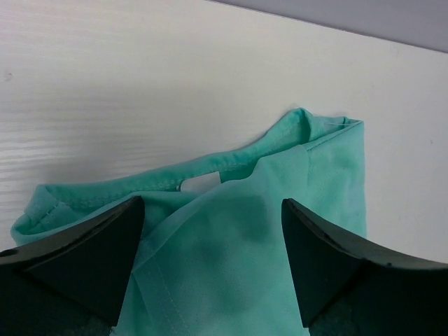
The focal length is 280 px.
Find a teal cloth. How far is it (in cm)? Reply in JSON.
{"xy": [212, 273], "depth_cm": 15.9}
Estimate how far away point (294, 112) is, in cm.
19.5
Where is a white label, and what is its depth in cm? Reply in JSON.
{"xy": [201, 183], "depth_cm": 16.7}
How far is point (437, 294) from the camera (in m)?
0.046
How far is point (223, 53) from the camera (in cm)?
17.3
